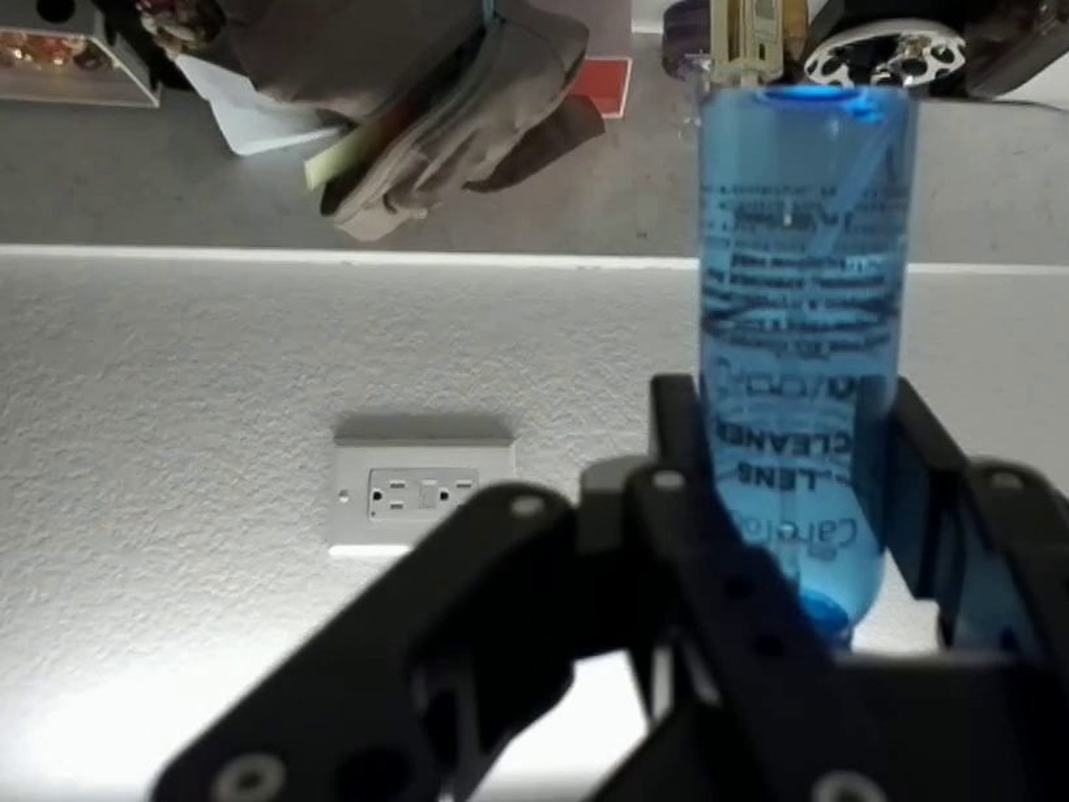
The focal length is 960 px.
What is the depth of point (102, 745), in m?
0.573
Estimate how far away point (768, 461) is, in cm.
14.2
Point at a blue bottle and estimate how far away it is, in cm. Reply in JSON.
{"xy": [798, 293], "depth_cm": 13.7}
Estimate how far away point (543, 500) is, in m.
0.119
